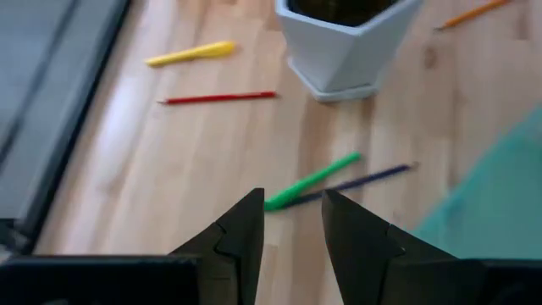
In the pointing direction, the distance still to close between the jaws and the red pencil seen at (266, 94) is 28.2 cm.
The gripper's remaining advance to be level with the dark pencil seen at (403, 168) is 20.0 cm.
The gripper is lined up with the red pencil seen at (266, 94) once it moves 2.0 cm to the left and 0.5 cm up.
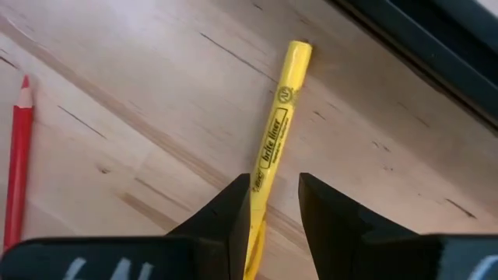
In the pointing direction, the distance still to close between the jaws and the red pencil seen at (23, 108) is 3.1 cm.
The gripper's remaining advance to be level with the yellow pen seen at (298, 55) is 0.9 cm.
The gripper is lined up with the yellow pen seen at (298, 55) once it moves 0.7 cm to the right and 5.2 cm up.
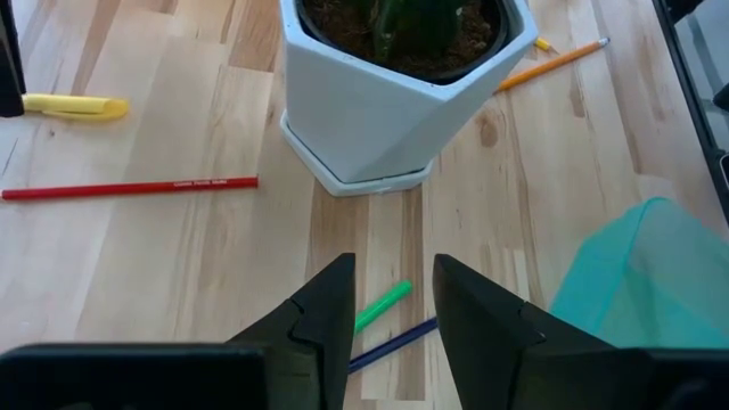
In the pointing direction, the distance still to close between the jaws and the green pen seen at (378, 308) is 12.2 cm.
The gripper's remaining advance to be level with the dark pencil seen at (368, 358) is 10.2 cm.
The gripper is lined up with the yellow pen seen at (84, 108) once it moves 21.5 cm to the left and 3.3 cm up.
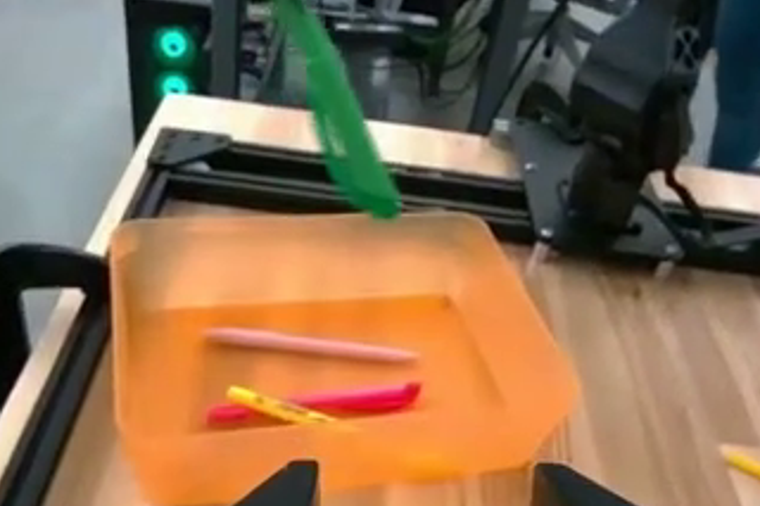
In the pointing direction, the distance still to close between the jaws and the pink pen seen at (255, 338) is 39.2 cm.
